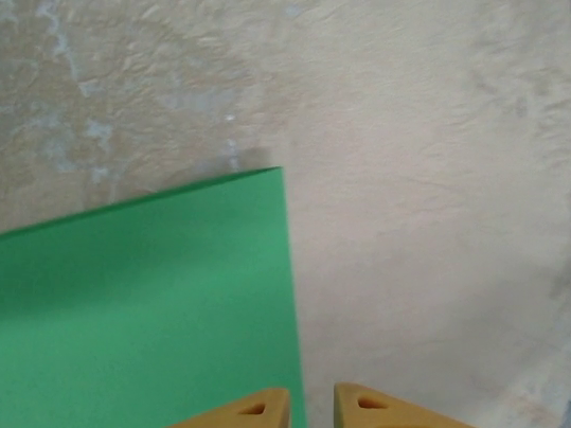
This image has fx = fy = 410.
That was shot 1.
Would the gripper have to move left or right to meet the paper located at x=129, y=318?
Left

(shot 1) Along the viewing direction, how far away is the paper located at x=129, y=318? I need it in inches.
5 inches

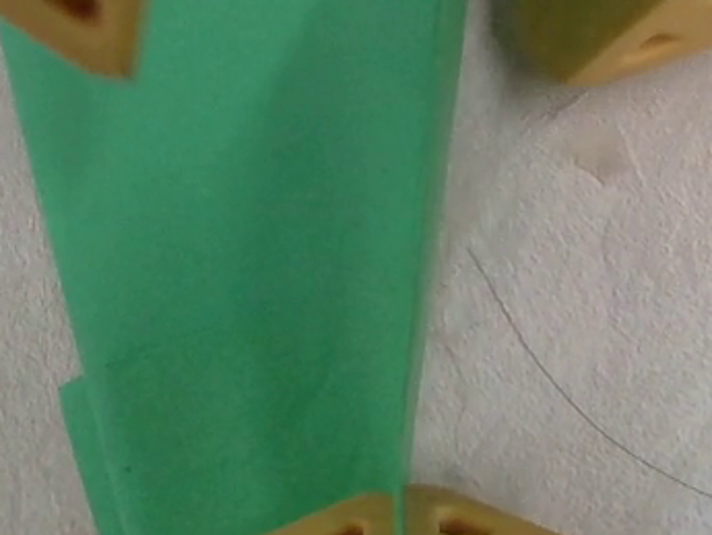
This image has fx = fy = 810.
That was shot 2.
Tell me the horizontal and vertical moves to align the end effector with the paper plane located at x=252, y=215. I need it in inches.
Left by 1 inch, up by 1 inch

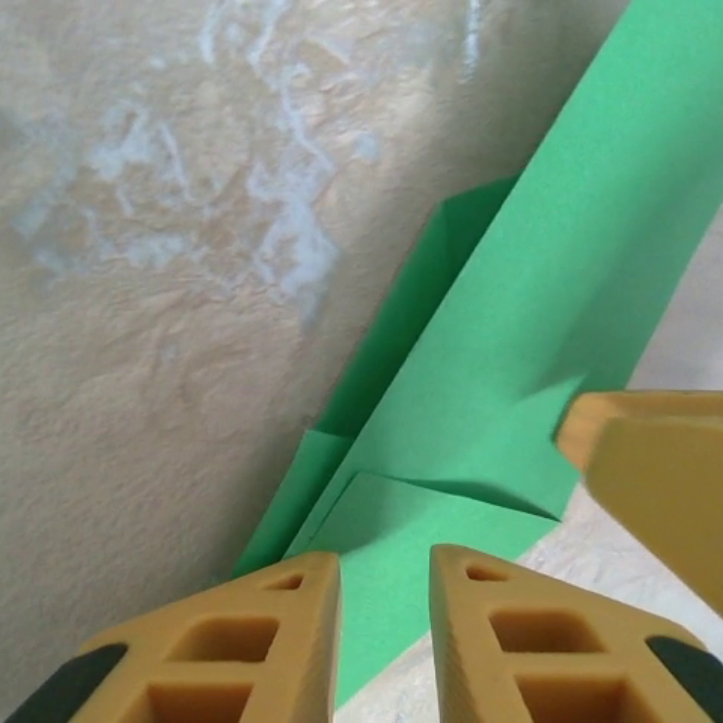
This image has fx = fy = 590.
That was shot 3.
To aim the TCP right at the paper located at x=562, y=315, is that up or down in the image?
Up

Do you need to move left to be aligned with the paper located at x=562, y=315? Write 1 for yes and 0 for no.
0

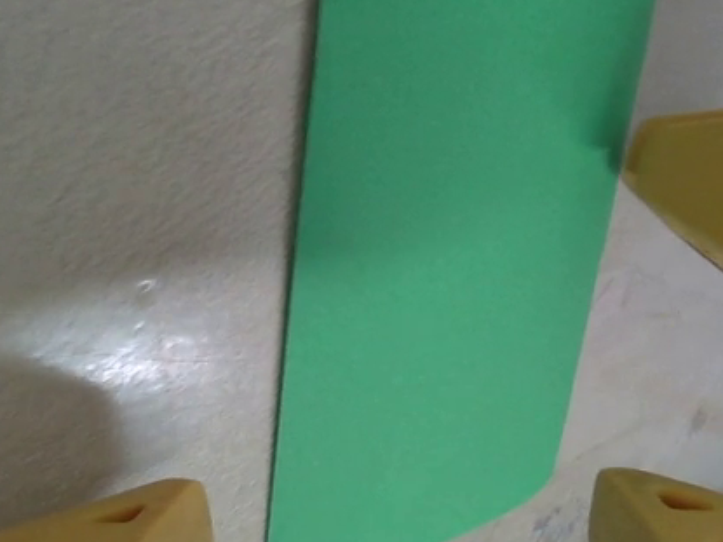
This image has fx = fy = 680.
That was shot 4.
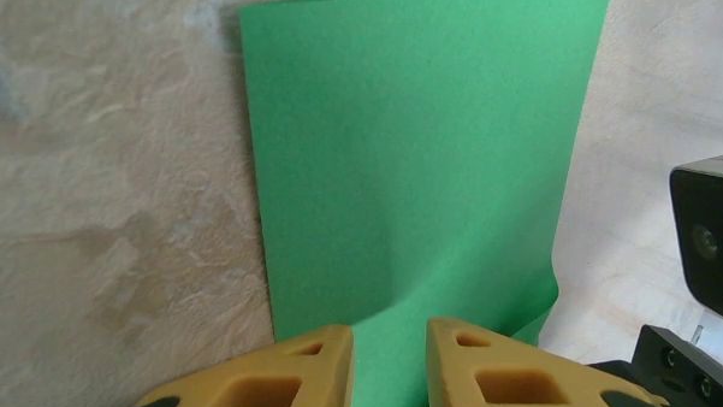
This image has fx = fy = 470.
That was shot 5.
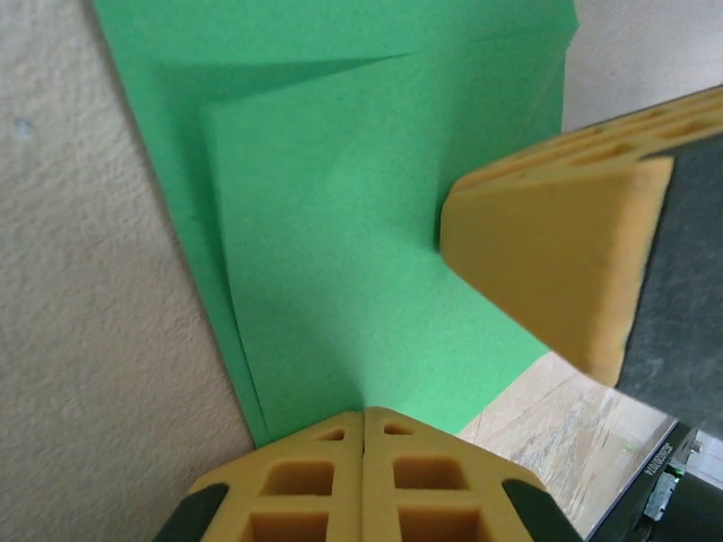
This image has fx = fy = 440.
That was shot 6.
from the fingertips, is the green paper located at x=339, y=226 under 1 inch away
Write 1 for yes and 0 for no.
0

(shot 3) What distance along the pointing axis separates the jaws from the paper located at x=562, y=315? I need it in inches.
2 inches

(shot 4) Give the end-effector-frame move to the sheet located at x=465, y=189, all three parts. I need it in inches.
Right by 1 inch, up by 1 inch, forward by 2 inches

